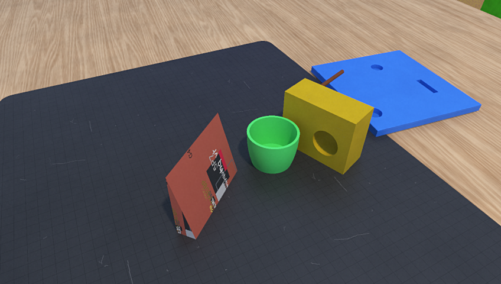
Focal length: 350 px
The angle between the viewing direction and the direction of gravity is 49°.
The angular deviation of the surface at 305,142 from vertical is 0°.
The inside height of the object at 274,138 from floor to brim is 1.3 inches.
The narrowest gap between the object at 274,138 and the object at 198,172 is 0.7 inches.
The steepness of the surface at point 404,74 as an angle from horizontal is 0°.
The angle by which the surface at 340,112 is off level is 0°.
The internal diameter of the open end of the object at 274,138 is 1.9 inches.
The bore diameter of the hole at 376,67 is 0.7 inches.
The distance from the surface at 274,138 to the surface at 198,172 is 4.6 inches.
